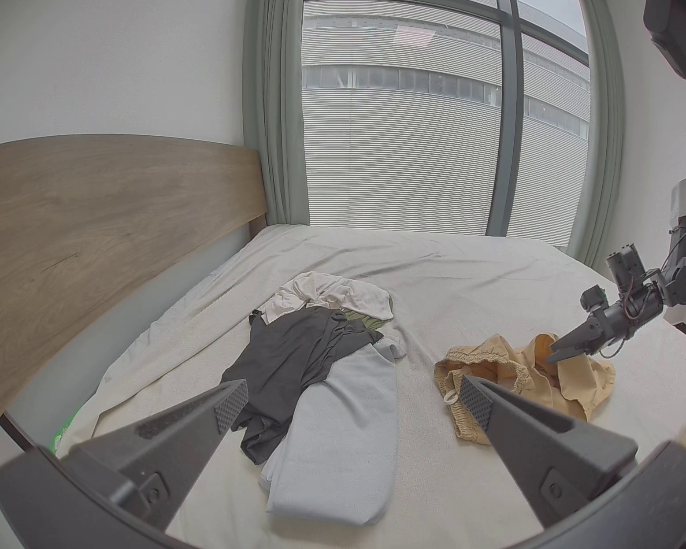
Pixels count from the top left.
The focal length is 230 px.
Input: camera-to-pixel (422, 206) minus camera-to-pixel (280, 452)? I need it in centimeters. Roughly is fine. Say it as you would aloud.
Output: one hundred twenty-one centimetres
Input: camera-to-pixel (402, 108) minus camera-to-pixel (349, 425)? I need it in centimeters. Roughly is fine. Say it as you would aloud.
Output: ninety centimetres
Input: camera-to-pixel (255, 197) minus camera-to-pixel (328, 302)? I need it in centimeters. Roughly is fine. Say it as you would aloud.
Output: sixty-two centimetres
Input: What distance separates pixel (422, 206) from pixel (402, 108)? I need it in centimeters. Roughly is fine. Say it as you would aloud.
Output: sixty-six centimetres
